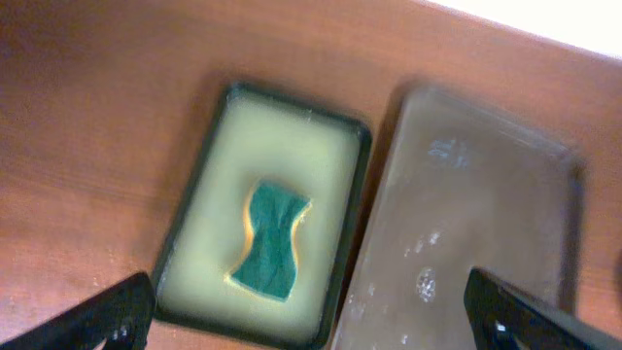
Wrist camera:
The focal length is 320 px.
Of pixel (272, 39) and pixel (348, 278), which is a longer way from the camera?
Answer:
pixel (272, 39)
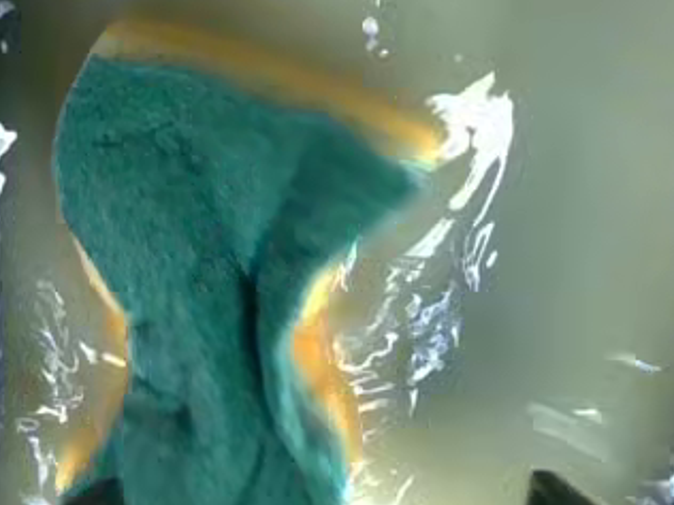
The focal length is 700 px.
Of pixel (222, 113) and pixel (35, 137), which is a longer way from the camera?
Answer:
pixel (35, 137)
